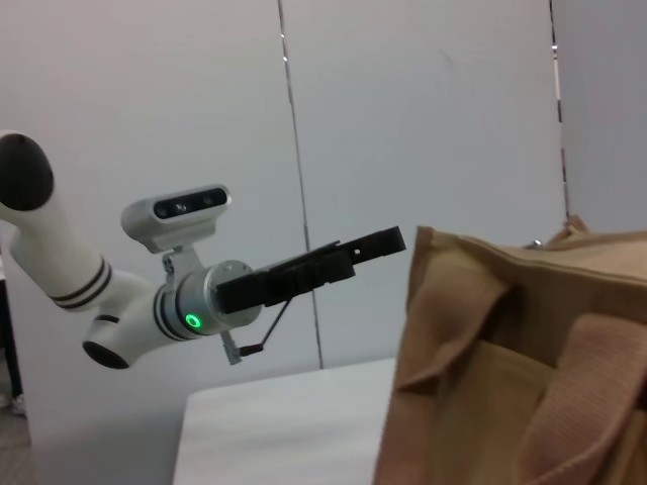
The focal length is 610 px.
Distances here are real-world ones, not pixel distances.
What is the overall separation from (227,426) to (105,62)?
485 millimetres

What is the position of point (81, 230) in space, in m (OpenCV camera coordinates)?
(-0.327, -0.017, 0.809)

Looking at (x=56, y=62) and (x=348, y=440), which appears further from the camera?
(x=56, y=62)

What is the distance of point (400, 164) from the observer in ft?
2.89

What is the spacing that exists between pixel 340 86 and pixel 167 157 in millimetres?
256

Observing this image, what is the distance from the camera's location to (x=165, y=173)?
821 mm

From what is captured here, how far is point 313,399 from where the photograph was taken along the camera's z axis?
0.76 metres

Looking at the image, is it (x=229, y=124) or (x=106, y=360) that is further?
(x=229, y=124)

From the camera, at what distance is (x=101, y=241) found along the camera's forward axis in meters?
0.81

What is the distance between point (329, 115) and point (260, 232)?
0.623 feet

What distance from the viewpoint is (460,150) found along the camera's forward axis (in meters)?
0.90

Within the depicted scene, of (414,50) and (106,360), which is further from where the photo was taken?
(414,50)

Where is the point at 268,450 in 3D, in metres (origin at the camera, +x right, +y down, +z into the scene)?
(-0.064, 0.213, 0.634)

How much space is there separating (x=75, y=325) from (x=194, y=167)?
260mm

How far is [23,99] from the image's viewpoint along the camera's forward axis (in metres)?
0.78

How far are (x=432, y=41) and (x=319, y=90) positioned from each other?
177 millimetres

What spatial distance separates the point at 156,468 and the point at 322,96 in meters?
0.56

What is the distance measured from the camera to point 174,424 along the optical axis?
2.751 ft

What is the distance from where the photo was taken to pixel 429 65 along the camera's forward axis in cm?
87.6

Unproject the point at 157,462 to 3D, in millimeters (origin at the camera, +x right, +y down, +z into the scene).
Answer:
(-235, 297, 839)

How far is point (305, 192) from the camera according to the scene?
0.86 meters
